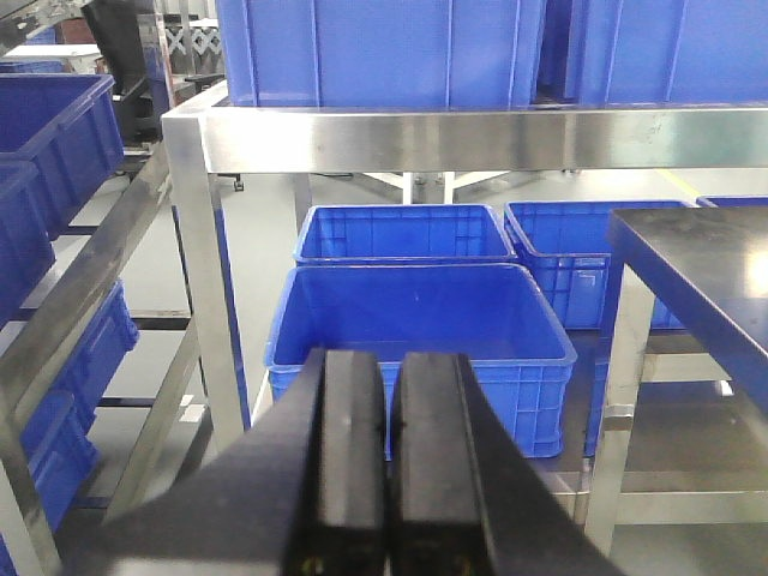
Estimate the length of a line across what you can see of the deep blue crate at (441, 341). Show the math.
Real span ~ 43.8 cm
Edge pixels: (280, 304), (570, 371)
Span in the image = sqrt((570 - 280)**2 + (371 - 304)**2) = 298 px
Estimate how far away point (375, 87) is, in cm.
63.0
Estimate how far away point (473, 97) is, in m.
0.629
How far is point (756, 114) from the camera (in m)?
0.570
